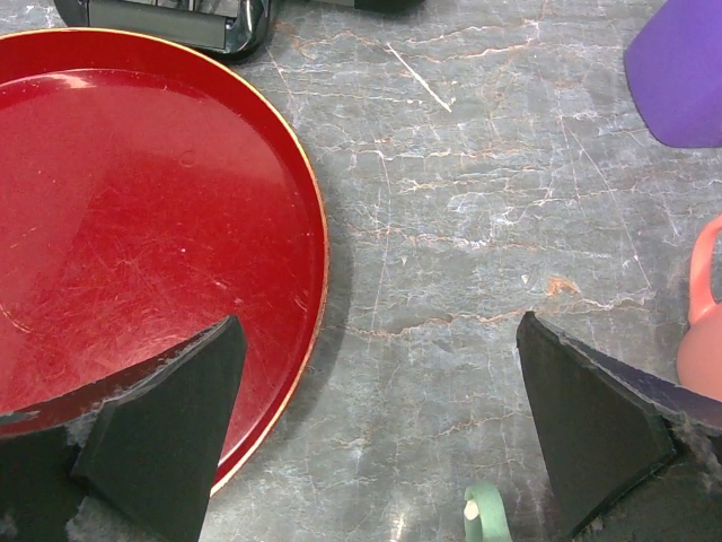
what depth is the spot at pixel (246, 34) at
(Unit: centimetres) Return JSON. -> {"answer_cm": 31.1}
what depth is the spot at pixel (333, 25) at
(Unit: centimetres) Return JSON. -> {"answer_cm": 34.2}
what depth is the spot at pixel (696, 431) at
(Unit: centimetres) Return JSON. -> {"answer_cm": 6.4}
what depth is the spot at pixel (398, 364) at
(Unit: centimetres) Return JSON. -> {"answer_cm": 26.9}
